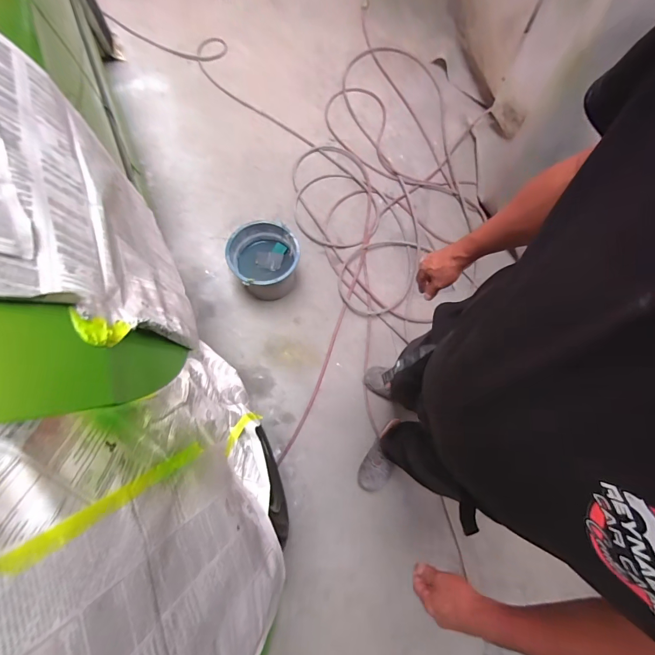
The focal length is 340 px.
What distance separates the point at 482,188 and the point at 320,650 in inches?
70.80

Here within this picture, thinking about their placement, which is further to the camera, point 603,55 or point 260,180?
point 260,180

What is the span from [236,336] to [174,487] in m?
0.993

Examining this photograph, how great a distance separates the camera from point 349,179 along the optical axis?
63.23 inches

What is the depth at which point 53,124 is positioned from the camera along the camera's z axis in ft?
1.864

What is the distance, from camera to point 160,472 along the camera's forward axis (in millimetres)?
432

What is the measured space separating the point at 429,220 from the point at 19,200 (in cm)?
140.3

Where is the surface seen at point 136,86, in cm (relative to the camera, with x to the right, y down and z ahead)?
(-111.4, -140.6, 198.5)

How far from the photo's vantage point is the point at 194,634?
0.385 meters

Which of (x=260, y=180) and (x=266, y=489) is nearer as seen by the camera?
(x=266, y=489)

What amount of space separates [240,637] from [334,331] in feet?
3.337

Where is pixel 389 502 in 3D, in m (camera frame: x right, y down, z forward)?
(0.221, 0.626, 1.219)

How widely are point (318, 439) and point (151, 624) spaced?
962 mm

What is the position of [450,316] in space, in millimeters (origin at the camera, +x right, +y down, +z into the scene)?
(204, -18, 567)

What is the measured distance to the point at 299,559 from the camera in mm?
1075

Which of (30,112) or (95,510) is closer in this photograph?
(95,510)

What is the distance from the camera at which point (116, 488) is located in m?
0.362

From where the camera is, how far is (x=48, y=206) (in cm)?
45.6

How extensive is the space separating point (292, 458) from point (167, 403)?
807 millimetres

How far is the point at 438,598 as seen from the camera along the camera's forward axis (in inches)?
19.39

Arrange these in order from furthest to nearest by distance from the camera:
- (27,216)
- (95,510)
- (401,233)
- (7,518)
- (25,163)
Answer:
(401,233) → (25,163) → (27,216) → (95,510) → (7,518)

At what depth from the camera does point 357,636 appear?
106.9 centimetres

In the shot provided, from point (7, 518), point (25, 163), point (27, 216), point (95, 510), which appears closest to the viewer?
point (7, 518)
